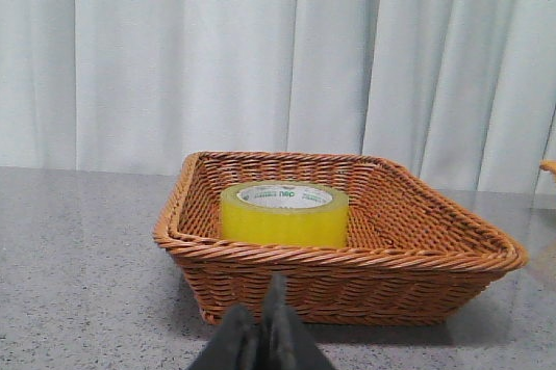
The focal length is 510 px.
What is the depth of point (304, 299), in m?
0.329
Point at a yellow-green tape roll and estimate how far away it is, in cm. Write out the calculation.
Pixel: (268, 212)
Edges: (221, 209), (347, 216)
Size in the image = √((347 - 221)² + (216 - 209)²) = 126 px
Actual size ≈ 10.3 cm
Distance = focal length × actual size / size in the image = 510 × 10.3 / 126 = 41.7 cm
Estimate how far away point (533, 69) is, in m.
0.751
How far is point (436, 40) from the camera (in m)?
0.738
